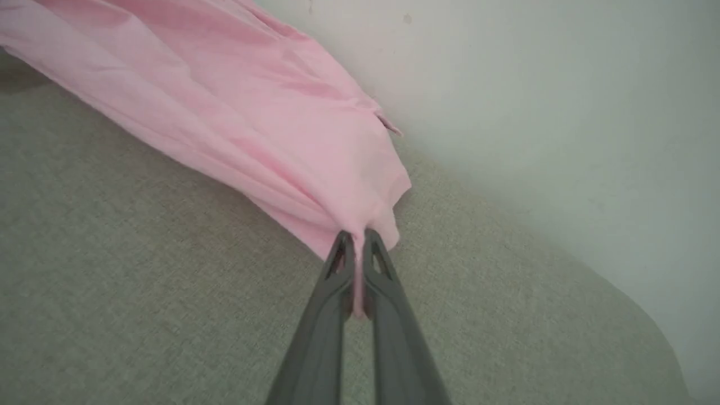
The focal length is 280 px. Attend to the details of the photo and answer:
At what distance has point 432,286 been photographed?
0.161 metres

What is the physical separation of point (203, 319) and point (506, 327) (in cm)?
15.7

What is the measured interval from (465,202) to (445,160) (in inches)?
7.75

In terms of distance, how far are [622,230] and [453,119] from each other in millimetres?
254

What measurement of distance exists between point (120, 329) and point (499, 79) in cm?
37.3

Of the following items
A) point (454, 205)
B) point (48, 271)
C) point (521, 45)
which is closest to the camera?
point (48, 271)

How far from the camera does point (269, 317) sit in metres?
0.126

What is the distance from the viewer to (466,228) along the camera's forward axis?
0.201 meters

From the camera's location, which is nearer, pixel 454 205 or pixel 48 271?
pixel 48 271

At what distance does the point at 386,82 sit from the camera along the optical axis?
1.200 feet

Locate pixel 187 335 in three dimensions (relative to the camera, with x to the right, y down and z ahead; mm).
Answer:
(-71, 46, 113)

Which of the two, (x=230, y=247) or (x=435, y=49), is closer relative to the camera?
(x=230, y=247)

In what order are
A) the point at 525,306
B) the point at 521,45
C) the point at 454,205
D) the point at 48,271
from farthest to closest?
the point at 521,45, the point at 454,205, the point at 525,306, the point at 48,271

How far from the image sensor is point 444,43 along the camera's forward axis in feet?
0.996

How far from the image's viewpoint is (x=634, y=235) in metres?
0.335

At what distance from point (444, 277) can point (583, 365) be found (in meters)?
0.093

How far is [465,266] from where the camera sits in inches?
6.97

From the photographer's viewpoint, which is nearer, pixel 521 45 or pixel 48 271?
pixel 48 271

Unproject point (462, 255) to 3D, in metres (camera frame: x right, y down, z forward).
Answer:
(0.066, 0.020, 0.182)

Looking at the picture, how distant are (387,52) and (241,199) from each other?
28.4 cm

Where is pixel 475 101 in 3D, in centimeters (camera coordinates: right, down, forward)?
(13.6, -14.7, 32.8)

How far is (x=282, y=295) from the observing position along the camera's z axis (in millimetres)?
134

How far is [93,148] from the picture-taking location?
155 mm
